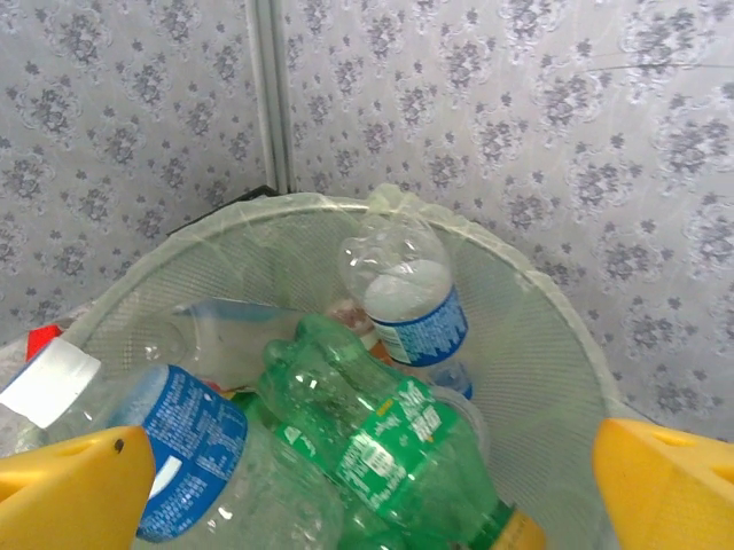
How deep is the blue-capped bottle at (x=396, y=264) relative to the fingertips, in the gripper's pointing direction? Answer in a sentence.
The blue-capped bottle at (x=396, y=264) is 6.2 inches ahead.

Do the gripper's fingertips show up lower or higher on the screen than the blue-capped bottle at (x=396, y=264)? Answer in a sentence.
The gripper's fingertips are lower in the shot.

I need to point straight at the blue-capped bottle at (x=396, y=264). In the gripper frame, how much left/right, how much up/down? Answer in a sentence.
Shift 0.6 inches right and 1.1 inches down.

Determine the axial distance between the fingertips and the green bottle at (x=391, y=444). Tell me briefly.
3.1 inches or so.

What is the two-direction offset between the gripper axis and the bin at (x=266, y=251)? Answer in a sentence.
To center the bin at (x=266, y=251) on the tool axis, the gripper moves 2.7 inches left and 1.6 inches down.

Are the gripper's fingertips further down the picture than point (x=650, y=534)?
No.

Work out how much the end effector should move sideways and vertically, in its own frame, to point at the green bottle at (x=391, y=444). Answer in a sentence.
The gripper should go 0.4 inches right and 3.2 inches down.

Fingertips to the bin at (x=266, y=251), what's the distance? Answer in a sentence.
Distance is 8.8 inches.

